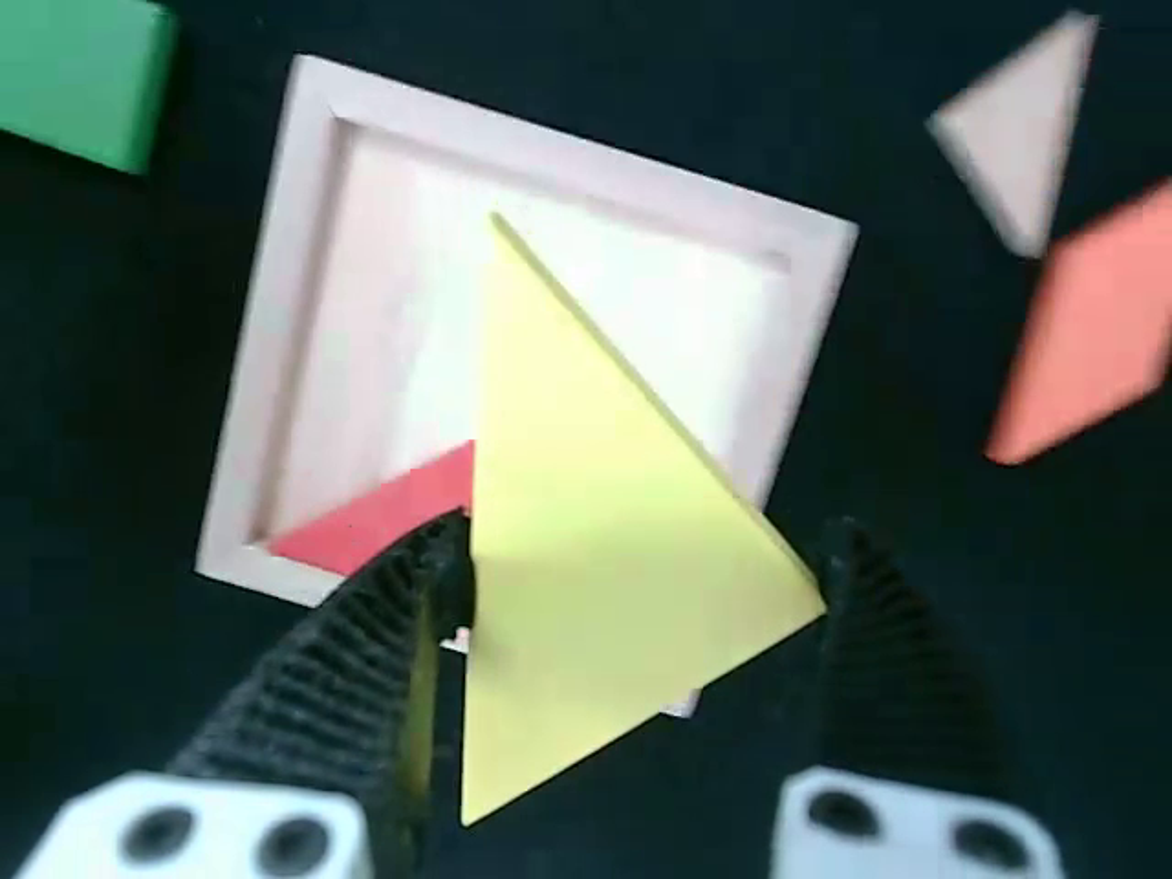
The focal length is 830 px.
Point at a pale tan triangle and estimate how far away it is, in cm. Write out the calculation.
Position in the image: (1017, 119)
Endpoints: (937, 109), (1071, 139)
Apparent size = √((1071 - 937)² + (139 - 109)²) = 137 px
Actual size ≈ 3.1 cm
Depth = focal length · actual size / apparent size = 830 · 3.1 / 137 = 18.8 cm
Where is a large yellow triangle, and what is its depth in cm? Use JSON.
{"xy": [586, 607], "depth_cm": 11.9}
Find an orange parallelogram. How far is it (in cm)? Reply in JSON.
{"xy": [1090, 337], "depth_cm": 18.4}
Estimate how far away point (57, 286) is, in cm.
19.4
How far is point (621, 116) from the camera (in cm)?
18.5
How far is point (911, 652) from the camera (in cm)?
9.5
